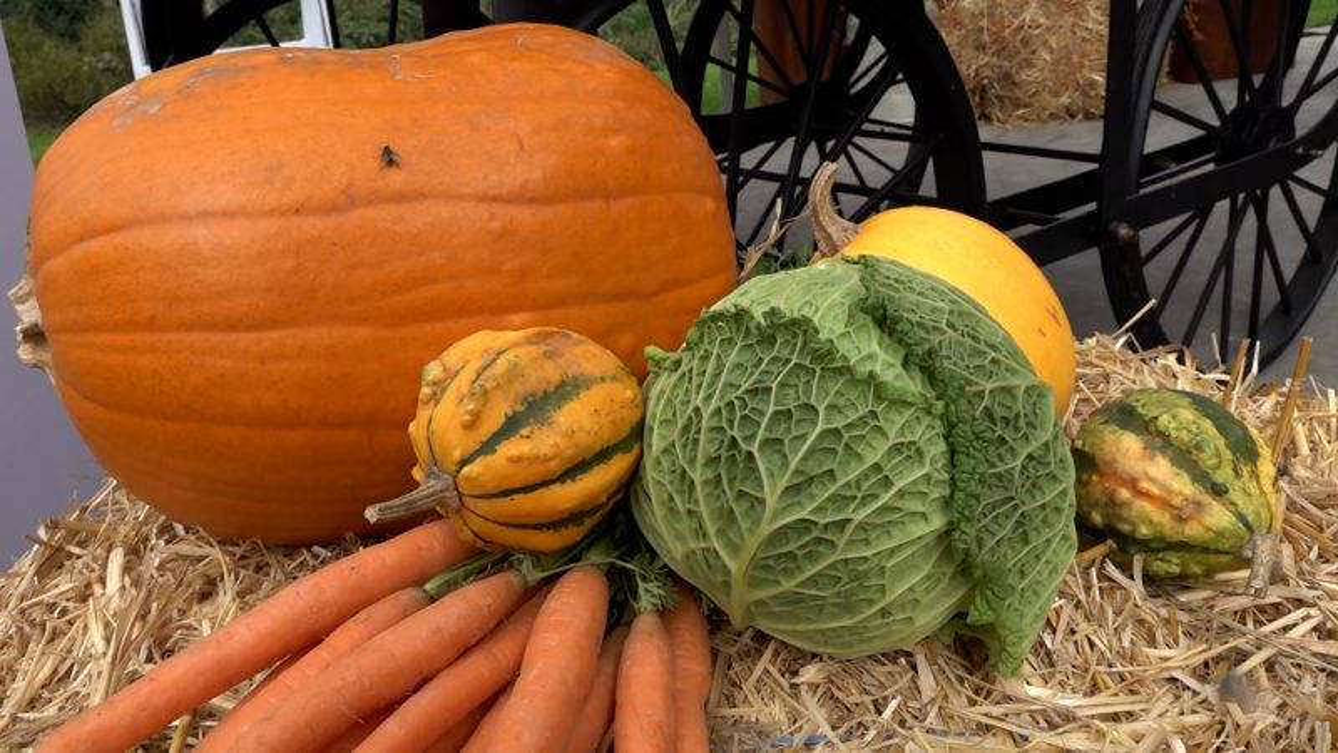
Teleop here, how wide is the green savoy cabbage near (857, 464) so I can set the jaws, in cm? About 22.9 centimeters, judging by the image.
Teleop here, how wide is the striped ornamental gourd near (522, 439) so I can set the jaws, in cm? About 11.8 centimeters, judging by the image.
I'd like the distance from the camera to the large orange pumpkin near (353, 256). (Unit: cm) Its depth is about 80.9 centimeters.
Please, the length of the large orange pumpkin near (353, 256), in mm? I'd guess 399 millimeters.
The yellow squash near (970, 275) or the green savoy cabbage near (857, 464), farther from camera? The farther one is the yellow squash.
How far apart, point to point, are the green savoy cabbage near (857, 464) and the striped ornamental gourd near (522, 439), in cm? Around 16.8 centimeters.
